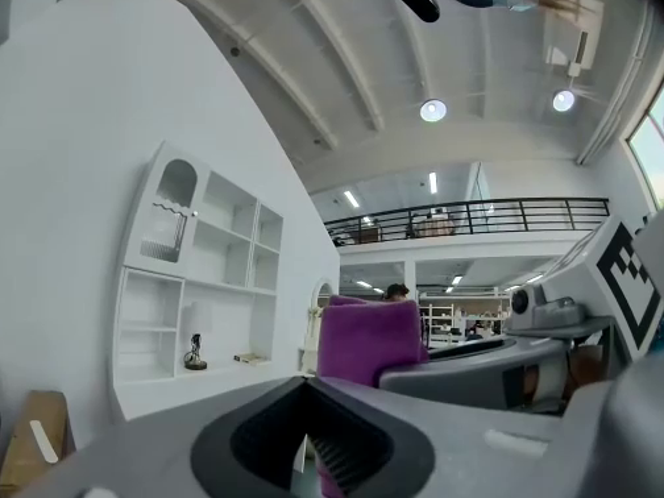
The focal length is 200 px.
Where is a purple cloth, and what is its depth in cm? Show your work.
Pixel: (369, 339)
Opposite edges: (319, 346), (421, 342)
Apparent size = √((421 - 319)² + (346 - 342)²) = 102 px
Physical size ≈ 6.7 cm
Depth = focal length × physical size / apparent size = 200 × 6.7 / 102 = 13.1 cm
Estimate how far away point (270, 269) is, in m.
1.509
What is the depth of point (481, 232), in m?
3.318
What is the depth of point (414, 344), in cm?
11.0
